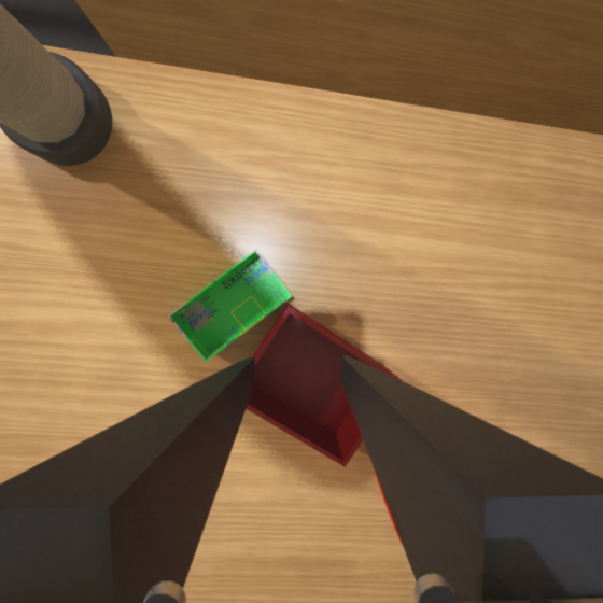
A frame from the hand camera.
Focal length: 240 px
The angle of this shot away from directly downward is 6°.
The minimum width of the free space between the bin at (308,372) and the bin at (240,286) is 4 mm.
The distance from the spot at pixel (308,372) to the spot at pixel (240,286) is 117 mm.
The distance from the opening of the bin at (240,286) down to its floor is 25 mm.
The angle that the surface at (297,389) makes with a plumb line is 90°.
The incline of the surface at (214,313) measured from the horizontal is 0°.
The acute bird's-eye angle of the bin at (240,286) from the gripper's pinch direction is 37°.
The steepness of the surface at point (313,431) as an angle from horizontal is 90°.
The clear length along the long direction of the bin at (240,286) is 100 mm.
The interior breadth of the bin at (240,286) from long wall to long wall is 52 mm.
